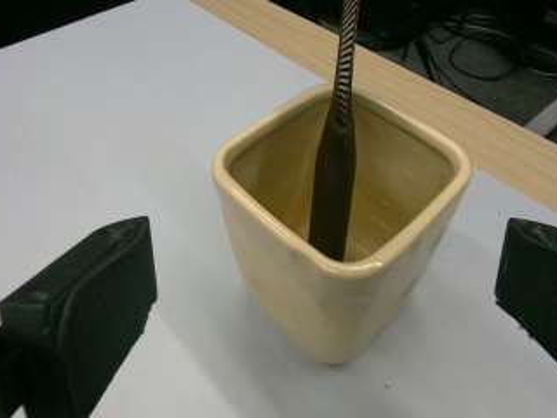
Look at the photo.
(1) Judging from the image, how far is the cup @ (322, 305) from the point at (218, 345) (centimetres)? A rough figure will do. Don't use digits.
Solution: ten centimetres
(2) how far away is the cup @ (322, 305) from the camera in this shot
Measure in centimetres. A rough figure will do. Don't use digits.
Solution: fourteen centimetres
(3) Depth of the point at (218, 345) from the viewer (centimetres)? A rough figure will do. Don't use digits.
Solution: twenty-one centimetres
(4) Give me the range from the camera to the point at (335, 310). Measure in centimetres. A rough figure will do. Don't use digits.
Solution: fourteen centimetres
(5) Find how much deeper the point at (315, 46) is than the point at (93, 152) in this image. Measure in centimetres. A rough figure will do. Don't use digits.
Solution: ten centimetres
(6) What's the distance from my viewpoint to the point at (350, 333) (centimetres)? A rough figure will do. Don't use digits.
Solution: sixteen centimetres
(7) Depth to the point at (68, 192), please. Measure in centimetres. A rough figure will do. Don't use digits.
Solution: twenty-nine centimetres
